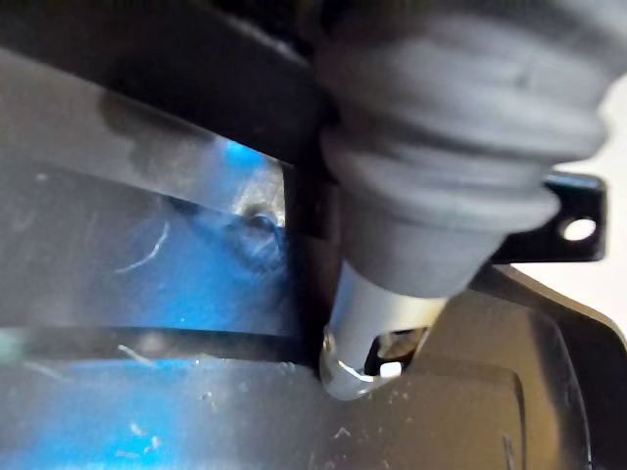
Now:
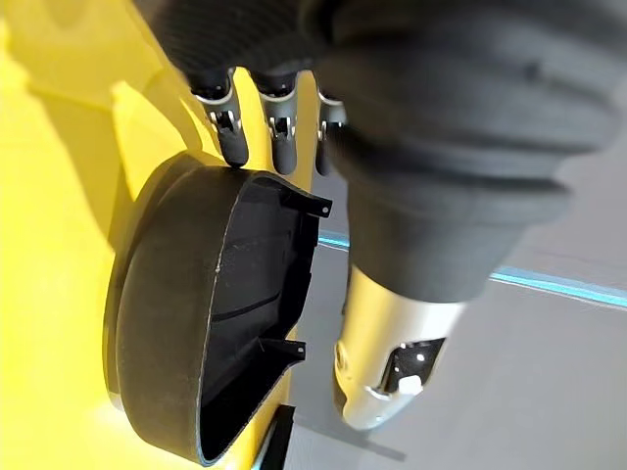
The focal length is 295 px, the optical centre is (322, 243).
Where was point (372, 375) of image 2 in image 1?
moved
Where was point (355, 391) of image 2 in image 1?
moved
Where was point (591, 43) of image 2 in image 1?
on the gripper
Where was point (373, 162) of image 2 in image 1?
on the gripper
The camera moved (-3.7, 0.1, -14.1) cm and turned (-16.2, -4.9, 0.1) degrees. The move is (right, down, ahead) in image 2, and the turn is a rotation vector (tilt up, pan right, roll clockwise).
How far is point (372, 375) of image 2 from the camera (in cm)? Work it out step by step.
Same point in image 1: it moved, so can't triangulate
Depth by eye ≈ 7.3 cm
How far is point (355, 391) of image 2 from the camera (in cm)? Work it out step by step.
Same point in image 1: it moved, so can't triangulate
Depth by eye ≈ 8.0 cm
